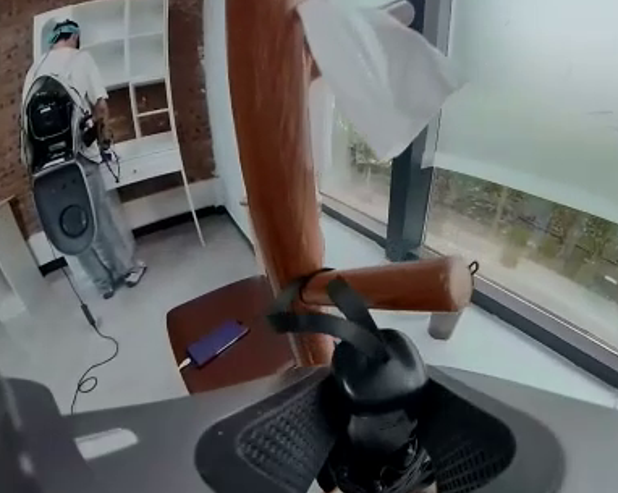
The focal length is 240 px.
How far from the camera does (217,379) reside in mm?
518

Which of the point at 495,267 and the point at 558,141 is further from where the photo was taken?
the point at 495,267

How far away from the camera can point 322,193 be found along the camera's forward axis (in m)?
1.455

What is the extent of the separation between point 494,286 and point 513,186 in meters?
0.323

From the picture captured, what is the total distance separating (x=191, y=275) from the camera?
1.629 metres

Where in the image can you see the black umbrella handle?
(377, 408)

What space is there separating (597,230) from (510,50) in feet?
1.682

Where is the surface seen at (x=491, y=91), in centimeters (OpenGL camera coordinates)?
(45.1, 42.1, -45.4)

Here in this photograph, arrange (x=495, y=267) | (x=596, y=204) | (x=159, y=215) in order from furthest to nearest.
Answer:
1. (x=159, y=215)
2. (x=495, y=267)
3. (x=596, y=204)

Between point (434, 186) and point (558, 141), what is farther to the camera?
point (434, 186)

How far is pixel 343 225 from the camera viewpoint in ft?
3.786

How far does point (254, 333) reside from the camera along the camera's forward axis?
62.9 cm

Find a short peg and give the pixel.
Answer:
[405,285]

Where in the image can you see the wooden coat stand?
[275,68]

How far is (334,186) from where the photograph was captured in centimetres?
134.6

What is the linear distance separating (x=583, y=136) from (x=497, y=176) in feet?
0.816

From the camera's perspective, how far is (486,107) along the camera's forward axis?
0.482 metres

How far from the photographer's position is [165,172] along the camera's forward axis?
159.7cm

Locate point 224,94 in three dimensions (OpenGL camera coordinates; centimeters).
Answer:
(-55.5, 90.3, -137.8)

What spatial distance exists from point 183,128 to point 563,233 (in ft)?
8.583
